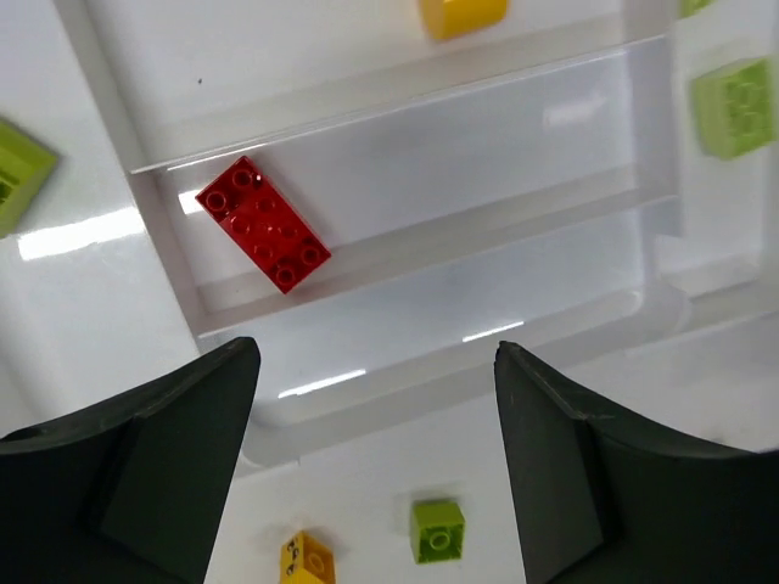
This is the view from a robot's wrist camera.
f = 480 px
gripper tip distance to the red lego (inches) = 5
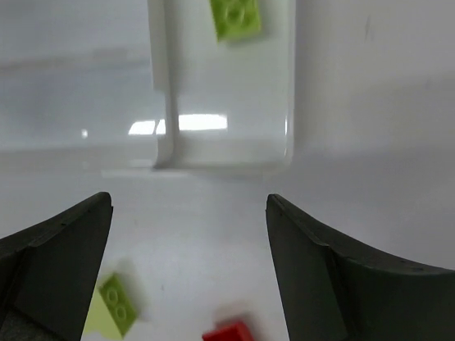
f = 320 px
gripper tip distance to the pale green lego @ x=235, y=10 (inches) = 6
